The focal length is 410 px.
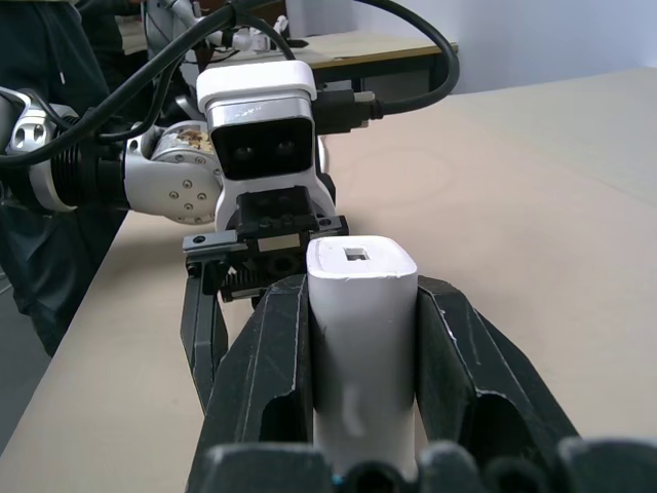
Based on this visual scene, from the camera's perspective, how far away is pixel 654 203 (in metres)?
0.316

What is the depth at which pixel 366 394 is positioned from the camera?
81 millimetres

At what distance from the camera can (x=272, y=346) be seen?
0.218ft

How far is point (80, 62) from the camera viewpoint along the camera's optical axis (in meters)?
0.879

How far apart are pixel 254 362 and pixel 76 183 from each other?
0.834ft

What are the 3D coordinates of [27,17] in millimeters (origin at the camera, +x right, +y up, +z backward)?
(-591, 457, -801)

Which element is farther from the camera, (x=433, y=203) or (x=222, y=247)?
(x=433, y=203)

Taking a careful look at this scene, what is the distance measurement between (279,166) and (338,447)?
122 millimetres

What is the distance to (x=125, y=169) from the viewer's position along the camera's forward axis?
26.3 centimetres

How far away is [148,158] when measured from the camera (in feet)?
0.883

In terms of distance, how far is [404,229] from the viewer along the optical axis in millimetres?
320

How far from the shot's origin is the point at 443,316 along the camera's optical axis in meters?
0.073

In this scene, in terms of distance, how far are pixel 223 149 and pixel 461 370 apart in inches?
5.11

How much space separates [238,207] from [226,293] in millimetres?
39

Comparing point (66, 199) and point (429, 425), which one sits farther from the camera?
point (66, 199)

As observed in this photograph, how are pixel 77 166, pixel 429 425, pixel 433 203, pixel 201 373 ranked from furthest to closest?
1. pixel 433 203
2. pixel 77 166
3. pixel 201 373
4. pixel 429 425

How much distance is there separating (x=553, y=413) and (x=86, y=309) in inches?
11.42

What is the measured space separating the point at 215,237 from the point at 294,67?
0.078 metres

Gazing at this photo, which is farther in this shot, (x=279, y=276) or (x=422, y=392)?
(x=279, y=276)

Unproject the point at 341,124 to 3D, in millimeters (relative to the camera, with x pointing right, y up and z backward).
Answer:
(9, 57, -190)

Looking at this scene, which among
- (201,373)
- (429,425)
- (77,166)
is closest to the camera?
(429,425)

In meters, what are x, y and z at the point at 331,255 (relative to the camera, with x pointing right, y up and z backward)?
(0.002, -0.002, -0.086)

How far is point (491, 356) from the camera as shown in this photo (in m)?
0.065
